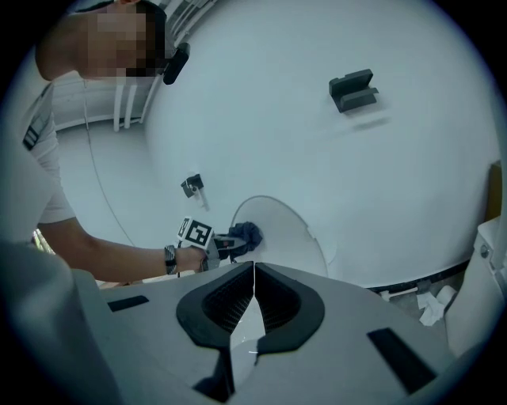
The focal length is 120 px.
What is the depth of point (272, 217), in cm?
32.9
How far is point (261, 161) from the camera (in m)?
0.584
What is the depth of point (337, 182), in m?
0.437
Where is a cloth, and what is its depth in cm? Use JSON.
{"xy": [247, 231], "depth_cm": 36.2}
